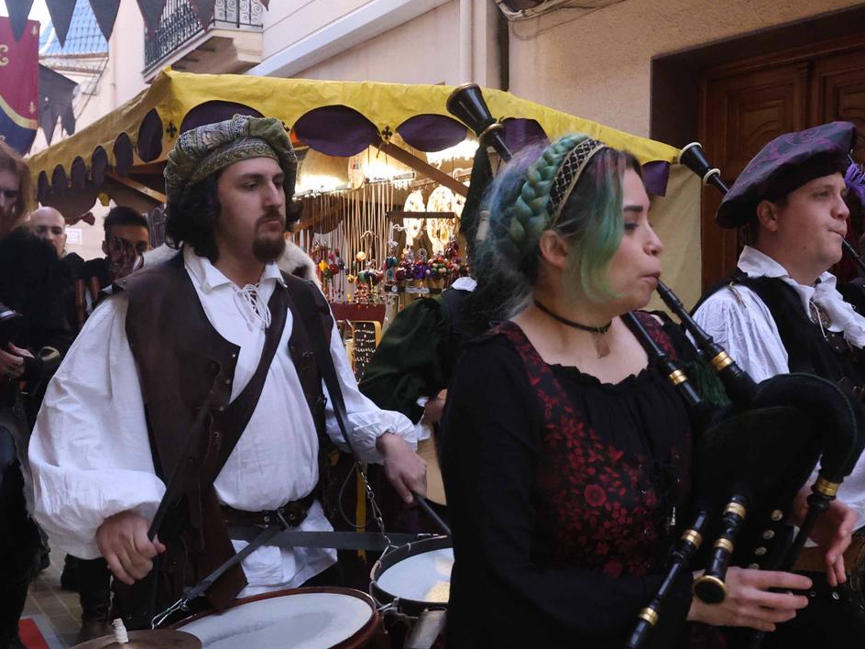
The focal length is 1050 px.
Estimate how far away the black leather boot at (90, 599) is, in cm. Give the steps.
Edges: (74, 556), (84, 641)
Actual size ≈ 40.1 cm
Size in pixels = √((84 - 74)² + (641 - 556)²) = 86 px
Distance = focal length × actual size / size in pixels = 1050 × 40.1 / 86 = 489.6 cm
